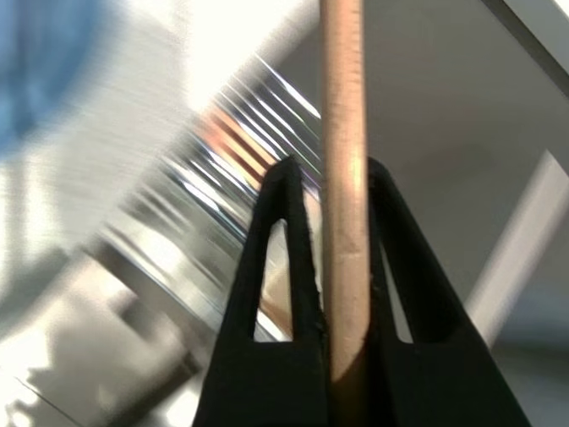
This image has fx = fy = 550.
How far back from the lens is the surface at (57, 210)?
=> 29.0 cm
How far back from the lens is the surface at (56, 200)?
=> 29.1 cm
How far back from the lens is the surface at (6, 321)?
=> 27.9 cm
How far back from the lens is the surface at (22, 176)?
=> 28.7 cm
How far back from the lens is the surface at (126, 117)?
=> 31.1 cm
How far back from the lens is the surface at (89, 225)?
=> 29.3 cm
